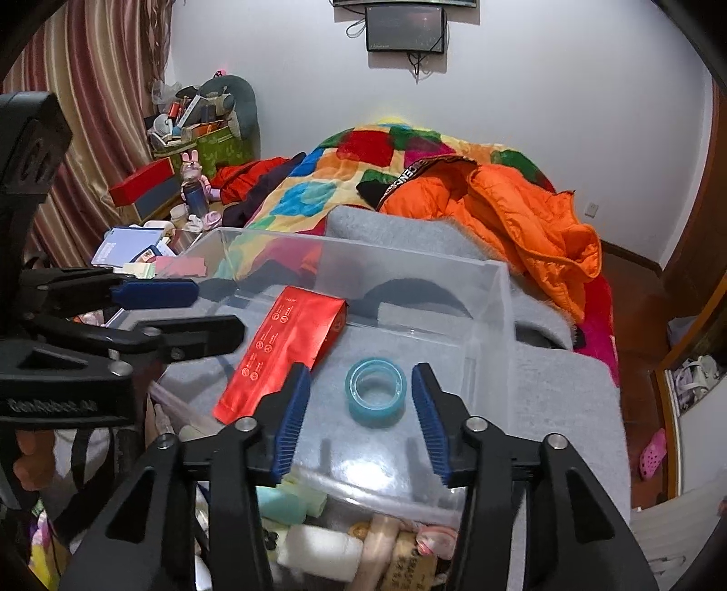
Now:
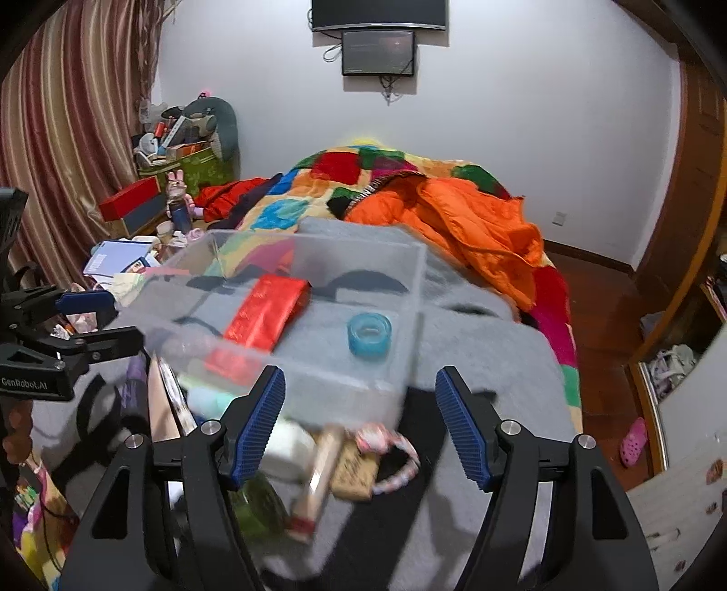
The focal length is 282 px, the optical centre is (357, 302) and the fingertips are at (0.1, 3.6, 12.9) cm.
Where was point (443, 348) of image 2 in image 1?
[515, 398]
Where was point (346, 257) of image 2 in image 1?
[390, 262]
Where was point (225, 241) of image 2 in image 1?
[240, 234]
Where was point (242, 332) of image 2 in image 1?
[258, 370]
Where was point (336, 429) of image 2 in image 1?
[389, 523]
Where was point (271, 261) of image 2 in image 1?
[295, 257]
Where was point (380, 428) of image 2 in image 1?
[448, 534]
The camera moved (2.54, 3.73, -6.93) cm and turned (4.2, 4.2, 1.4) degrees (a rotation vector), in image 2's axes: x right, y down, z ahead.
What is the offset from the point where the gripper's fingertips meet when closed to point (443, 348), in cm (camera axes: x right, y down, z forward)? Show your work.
Same point in image 1: (515, 398)
Lens distortion: too large to triangulate
Depth ~ 24.3 cm
Right of the camera ~ 7.7 cm
Down from the camera ~ 4.2 cm
From the fingertips = (right, down, depth) - fingertips = (7.7, 4.2, 24.3) - (0.1, 3.6, 12.9) = (7.6, 0.6, 11.4) cm
Between the fingers? no
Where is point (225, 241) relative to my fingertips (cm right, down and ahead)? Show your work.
Same point in image 1: (240, 234)
Lens distortion: too large to triangulate
Depth ~ 31.1 cm
Right of the camera ~ -16.1 cm
Down from the camera ~ -7.4 cm
From the fingertips = (right, down, depth) - fingertips = (-16.1, -7.4, 31.1) - (0.1, 3.6, 12.9) = (-16.2, -11.0, 18.2) cm
Between the fingers? no
